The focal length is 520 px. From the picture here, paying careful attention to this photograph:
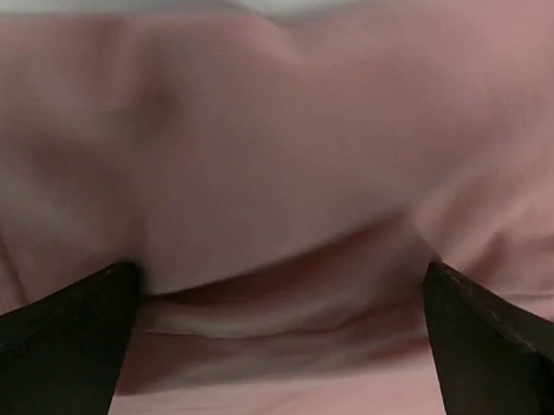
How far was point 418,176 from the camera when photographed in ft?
0.43

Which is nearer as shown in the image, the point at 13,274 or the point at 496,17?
the point at 496,17

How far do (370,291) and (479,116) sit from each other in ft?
0.19

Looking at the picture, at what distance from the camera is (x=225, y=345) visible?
0.16 metres

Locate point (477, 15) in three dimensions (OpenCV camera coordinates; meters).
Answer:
(0.043, -0.041, 0.110)

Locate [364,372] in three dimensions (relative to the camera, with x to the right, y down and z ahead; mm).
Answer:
(28, 53, 164)

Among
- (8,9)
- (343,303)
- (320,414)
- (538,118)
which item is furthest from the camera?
(320,414)

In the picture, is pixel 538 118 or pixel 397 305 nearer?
pixel 538 118

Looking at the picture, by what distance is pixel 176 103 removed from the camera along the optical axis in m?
0.12

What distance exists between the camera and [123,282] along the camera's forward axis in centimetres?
14.1

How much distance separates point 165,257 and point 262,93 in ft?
0.17

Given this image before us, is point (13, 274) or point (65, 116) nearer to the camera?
point (65, 116)

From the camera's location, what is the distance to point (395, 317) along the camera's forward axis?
157mm

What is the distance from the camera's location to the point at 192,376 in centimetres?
15.8

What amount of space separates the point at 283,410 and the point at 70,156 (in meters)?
0.11

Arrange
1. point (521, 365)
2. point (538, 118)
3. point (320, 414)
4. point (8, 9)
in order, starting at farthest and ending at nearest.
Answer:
1. point (320, 414)
2. point (538, 118)
3. point (8, 9)
4. point (521, 365)

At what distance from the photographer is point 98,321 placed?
12.5cm

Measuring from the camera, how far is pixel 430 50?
11.4cm

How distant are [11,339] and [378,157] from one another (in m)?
0.09

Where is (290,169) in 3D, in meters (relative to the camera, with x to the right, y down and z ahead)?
(0.003, -0.009, 0.127)

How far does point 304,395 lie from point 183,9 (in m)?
0.12

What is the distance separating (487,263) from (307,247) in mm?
54

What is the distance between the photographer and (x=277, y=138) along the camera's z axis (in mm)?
122
